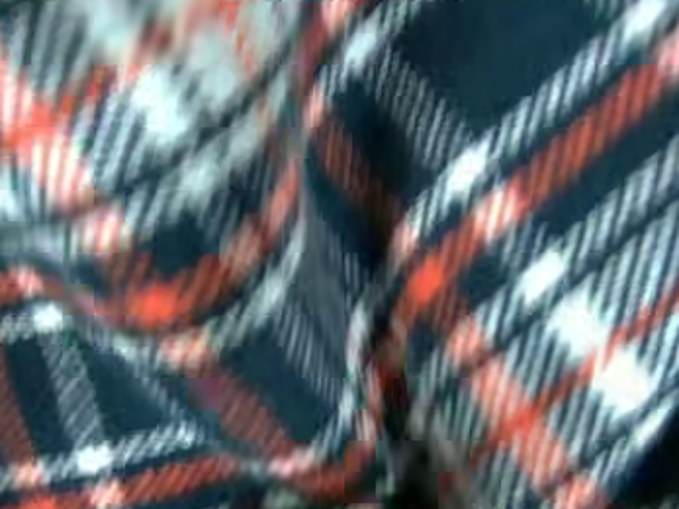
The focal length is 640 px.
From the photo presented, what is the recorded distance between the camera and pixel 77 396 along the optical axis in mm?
92

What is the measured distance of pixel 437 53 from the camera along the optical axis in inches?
3.06

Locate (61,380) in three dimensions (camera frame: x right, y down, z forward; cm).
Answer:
(-4.1, 1.9, 9.2)

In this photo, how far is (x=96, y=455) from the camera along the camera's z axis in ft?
0.302

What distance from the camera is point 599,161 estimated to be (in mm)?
77

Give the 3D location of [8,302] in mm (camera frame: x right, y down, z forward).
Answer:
(-48, 7, 92)

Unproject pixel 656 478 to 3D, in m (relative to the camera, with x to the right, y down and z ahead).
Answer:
(0.045, 0.032, 0.088)

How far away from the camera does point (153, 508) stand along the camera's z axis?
91 mm

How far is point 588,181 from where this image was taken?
7.7 centimetres

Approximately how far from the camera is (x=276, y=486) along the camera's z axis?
0.290 ft

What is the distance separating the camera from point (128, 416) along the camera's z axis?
9.1 cm

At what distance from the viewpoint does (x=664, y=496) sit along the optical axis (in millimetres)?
87
